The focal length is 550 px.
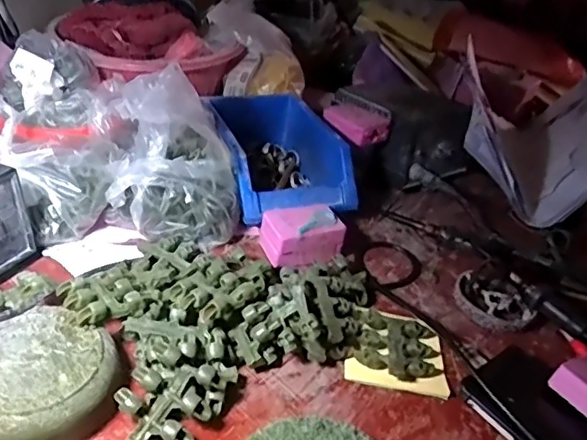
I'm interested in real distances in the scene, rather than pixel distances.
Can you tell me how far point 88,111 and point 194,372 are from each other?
297mm

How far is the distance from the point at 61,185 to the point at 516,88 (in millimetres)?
599

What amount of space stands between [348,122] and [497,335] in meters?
0.269

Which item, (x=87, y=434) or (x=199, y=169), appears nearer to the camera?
(x=87, y=434)

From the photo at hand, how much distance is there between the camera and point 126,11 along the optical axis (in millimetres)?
652

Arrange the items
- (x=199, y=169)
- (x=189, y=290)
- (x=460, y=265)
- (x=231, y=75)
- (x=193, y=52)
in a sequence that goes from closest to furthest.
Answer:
(x=189, y=290) < (x=199, y=169) < (x=460, y=265) < (x=193, y=52) < (x=231, y=75)

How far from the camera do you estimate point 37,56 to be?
55.0cm

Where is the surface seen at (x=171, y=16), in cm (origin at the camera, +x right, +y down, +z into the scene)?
(-15.1, -25.3, 67.2)

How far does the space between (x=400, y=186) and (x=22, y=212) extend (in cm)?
40.1

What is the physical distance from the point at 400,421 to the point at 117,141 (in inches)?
14.10

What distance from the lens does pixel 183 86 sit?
0.476 meters

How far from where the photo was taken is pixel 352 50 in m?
0.874

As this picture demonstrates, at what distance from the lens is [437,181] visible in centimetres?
61.5

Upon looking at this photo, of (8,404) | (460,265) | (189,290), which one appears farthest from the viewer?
(460,265)

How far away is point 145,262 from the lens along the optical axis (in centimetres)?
45.3

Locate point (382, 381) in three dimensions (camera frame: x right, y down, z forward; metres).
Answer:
(0.065, 0.119, 0.411)

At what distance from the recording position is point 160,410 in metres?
0.345

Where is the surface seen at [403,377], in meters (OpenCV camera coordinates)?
(0.081, 0.116, 0.411)

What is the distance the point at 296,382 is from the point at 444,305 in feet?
0.552

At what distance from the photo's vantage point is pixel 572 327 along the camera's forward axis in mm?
447

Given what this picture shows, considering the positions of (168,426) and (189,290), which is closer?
(168,426)

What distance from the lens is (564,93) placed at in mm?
856
